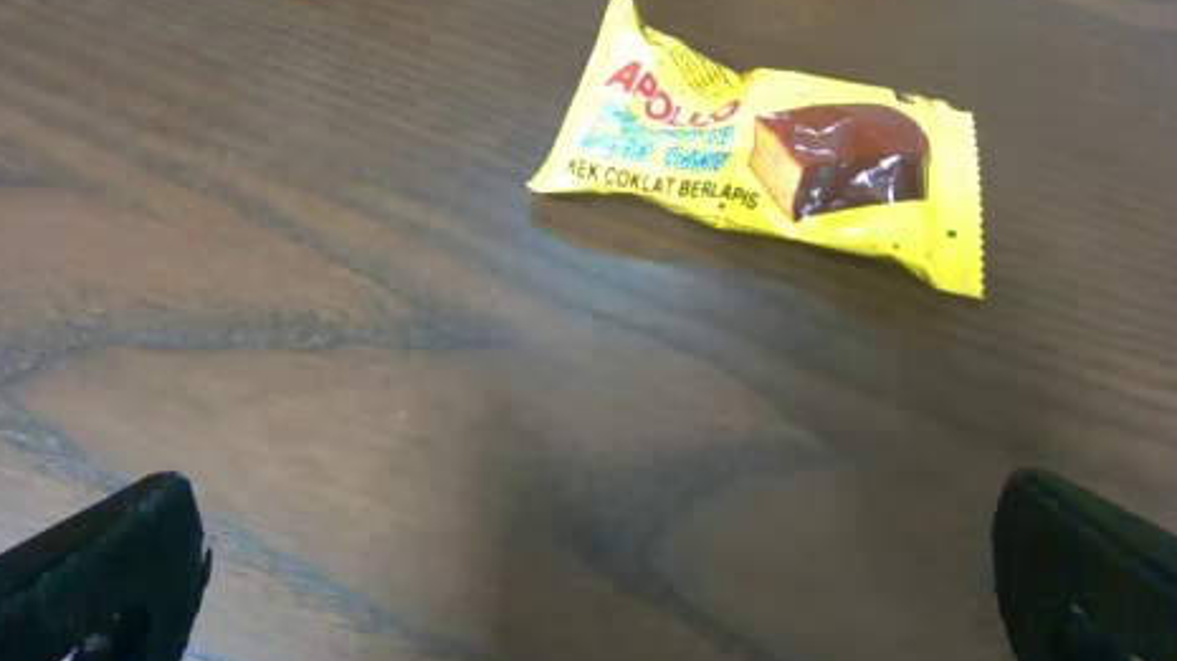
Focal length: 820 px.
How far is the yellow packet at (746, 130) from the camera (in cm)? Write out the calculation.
Actual size: about 10.2 cm
Edge pixels: (578, 90), (977, 186)
Apparent size = sqrt((977 - 578)^2 + (186 - 90)^2) = 410 px
Depth = focal length * actual size / apparent size = 820 * 10.2 / 410 = 20.4 cm
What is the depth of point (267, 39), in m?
0.219
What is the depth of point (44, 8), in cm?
21.4
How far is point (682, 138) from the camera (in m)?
0.194
